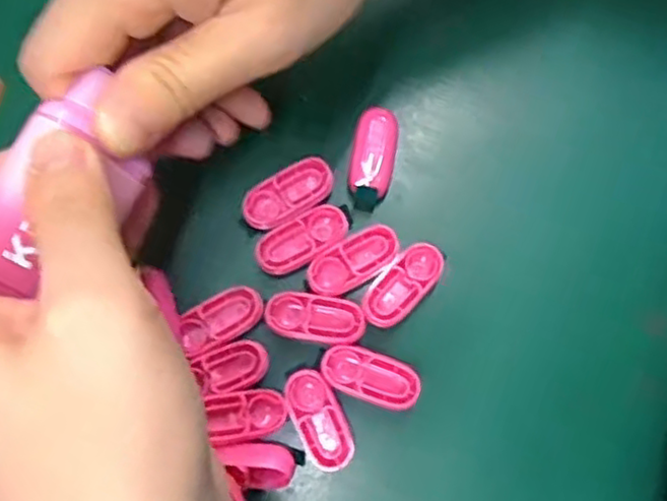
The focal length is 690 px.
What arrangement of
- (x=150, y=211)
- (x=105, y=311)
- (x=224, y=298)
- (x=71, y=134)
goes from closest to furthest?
(x=105, y=311), (x=71, y=134), (x=150, y=211), (x=224, y=298)

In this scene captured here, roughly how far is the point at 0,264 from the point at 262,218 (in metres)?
0.094

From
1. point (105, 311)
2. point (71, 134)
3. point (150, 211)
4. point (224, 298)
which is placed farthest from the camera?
point (224, 298)

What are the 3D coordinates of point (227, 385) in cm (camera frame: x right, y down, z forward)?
(-3.5, 4.5, 23.0)

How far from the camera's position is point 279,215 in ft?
0.806

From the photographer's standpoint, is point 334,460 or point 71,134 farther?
point 334,460

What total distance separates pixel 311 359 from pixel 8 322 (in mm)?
116

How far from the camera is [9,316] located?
150mm

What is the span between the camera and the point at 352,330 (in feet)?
0.778

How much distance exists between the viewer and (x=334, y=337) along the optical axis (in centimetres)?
23.6

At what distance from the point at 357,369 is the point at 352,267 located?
36 mm

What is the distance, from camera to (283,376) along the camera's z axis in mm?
242

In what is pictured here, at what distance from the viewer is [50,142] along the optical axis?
0.171 m

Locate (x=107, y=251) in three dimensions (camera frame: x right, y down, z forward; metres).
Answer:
(-0.050, 0.000, 0.154)

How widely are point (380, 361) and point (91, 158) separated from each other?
0.115 metres

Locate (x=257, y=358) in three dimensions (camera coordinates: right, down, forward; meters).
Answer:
(-0.026, 0.037, 0.234)

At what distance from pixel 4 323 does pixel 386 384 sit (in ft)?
0.410

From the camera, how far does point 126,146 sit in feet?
0.598

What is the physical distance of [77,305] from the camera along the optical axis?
0.140 m

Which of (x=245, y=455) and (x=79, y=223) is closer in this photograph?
(x=79, y=223)

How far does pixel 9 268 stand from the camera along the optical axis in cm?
17.2

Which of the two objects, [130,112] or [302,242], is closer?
[130,112]

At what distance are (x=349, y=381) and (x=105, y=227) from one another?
0.344 ft
